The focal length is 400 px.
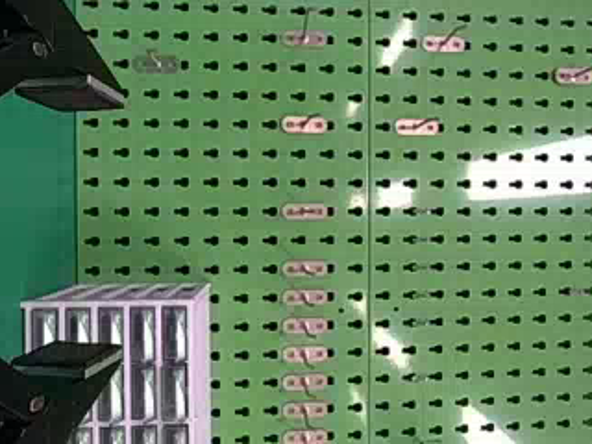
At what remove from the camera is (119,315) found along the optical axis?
1.693 feet

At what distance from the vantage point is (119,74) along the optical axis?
0.659 m

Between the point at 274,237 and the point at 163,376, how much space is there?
0.282 m

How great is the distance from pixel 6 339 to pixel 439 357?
65.3 cm

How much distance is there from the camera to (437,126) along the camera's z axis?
0.698 m

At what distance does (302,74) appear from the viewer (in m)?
0.679

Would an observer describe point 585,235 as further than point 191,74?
Yes

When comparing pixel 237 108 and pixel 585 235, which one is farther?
pixel 585 235

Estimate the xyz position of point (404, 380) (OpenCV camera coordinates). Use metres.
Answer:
(0.193, 0.282, 0.705)

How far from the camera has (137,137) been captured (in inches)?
26.07

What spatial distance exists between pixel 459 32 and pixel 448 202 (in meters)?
0.301

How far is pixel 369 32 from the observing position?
68.7 centimetres

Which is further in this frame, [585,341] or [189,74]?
[585,341]

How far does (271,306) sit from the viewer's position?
68.1 cm

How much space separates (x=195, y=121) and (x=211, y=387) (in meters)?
0.455

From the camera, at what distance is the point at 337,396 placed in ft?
2.270

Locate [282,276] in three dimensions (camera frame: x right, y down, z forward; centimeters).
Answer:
(-2.3, 9.3, 68.3)

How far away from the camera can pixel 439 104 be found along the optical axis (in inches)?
27.59

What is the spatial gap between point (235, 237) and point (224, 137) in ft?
0.554

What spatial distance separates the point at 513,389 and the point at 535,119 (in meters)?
0.491

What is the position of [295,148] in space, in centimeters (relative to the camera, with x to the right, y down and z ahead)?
(-0.1, -12.4, 67.9)
